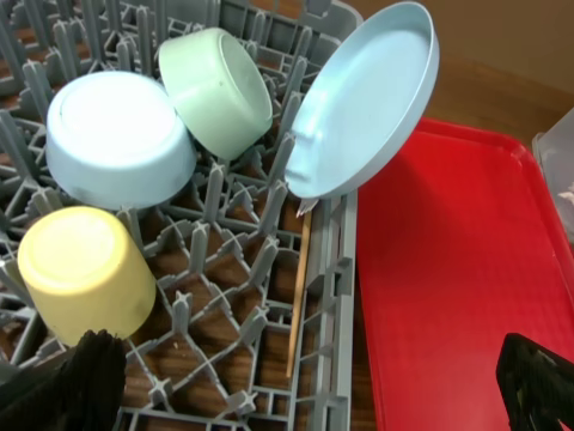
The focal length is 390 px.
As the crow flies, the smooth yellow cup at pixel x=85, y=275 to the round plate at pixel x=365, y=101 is 26.2 centimetres.
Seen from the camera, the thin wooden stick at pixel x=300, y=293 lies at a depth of 35.1 centimetres.
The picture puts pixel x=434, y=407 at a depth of 34.6 centimetres.
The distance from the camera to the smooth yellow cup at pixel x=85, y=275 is 21.9 centimetres.
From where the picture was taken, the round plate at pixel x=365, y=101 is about 35.0 centimetres away.
